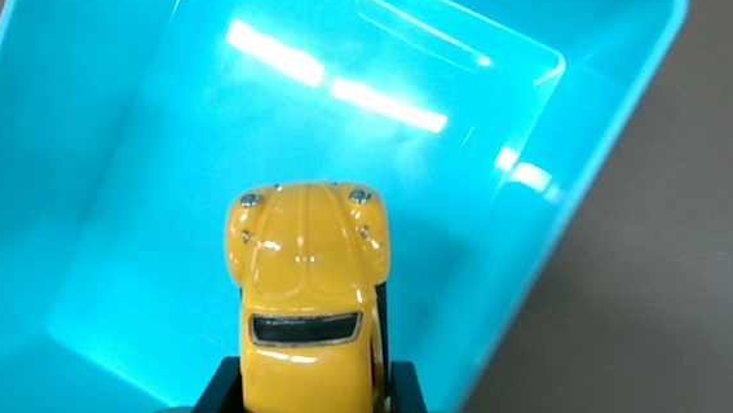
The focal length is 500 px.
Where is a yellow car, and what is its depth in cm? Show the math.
Position in the image: (307, 245)
Edges: (240, 351), (385, 348)
Size in pixels = sqrt((385 - 240)**2 + (351 - 348)**2) = 145 px
True size ~ 4.1 cm
Distance from the camera = focal length * true size / size in pixels = 500 * 4.1 / 145 = 14.1 cm
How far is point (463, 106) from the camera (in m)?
0.280
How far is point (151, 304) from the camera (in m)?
0.323
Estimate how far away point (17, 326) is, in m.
0.309
